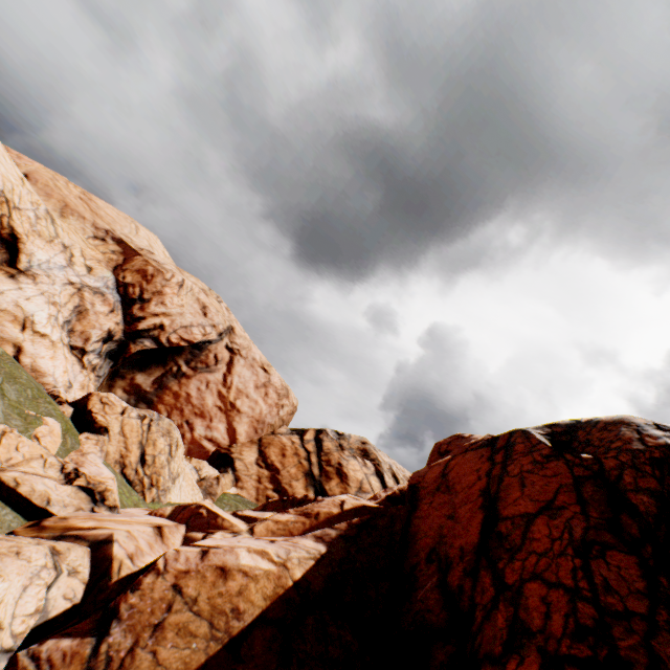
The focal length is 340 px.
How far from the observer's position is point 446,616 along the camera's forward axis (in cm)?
1105

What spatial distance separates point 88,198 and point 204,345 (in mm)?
22793

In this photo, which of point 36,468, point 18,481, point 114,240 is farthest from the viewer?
point 114,240

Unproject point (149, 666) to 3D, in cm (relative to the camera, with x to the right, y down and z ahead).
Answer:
(-464, 827, 836)

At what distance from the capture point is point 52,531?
1293 cm

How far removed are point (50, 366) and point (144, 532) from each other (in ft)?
61.9

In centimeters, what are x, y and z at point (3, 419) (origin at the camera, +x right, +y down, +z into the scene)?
(-1663, 423, 1681)

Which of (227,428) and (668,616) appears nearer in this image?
(668,616)

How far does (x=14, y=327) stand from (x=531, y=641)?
32.8 meters

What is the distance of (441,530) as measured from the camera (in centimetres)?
1386

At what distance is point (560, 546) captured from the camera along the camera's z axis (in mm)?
9875

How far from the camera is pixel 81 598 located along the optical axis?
35.3ft

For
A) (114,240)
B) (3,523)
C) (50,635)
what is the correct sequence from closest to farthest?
(50,635) < (3,523) < (114,240)

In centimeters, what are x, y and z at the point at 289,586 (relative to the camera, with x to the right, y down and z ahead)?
(-153, 845, 1124)

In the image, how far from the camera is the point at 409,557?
13.8 m

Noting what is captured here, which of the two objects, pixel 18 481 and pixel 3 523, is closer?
pixel 3 523

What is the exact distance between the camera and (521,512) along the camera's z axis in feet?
38.2

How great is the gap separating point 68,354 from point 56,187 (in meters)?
21.9

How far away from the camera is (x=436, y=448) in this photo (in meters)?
21.1

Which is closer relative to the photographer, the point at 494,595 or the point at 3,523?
the point at 494,595

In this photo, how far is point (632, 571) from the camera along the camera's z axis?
9047 mm

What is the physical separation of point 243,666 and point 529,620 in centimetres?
790

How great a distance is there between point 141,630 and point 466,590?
382 inches
